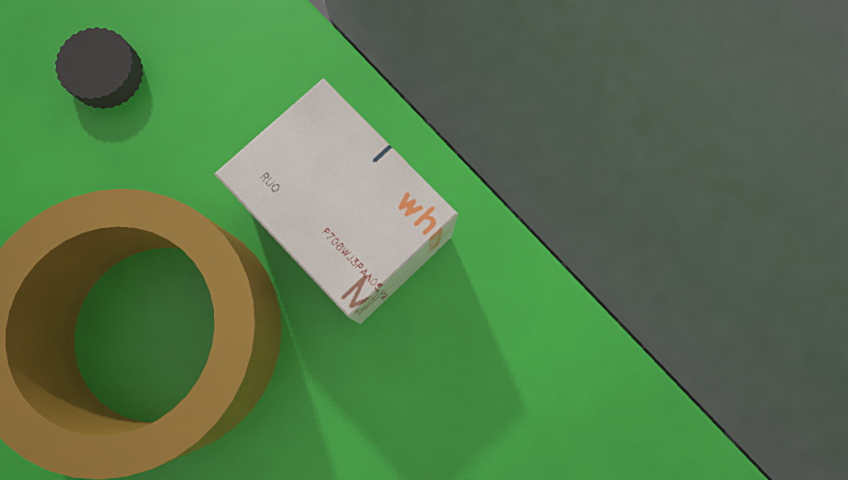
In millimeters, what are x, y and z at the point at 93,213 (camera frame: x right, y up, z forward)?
(-125, 10, 244)

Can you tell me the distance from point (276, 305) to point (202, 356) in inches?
1.57

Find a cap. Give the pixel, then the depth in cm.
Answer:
[99, 68], 29.3 cm

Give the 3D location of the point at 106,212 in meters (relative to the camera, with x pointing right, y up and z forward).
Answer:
(-0.120, 0.010, 0.244)

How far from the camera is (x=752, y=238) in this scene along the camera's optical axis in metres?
0.654

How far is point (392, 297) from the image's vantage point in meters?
0.287

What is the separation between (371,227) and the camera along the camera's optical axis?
24.2 cm

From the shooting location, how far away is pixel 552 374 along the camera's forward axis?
28.2 centimetres

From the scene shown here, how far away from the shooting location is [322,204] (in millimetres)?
243

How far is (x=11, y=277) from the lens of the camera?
239 mm

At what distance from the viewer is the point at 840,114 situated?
1.479ft

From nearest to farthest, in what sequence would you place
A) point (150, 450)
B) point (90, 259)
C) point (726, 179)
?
point (150, 450), point (90, 259), point (726, 179)

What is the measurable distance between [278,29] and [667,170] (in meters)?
0.506

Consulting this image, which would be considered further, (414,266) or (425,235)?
(414,266)

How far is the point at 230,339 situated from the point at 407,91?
1080 millimetres

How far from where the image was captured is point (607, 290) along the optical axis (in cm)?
115.8

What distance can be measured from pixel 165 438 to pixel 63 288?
8.4cm

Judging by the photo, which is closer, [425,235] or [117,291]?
[425,235]
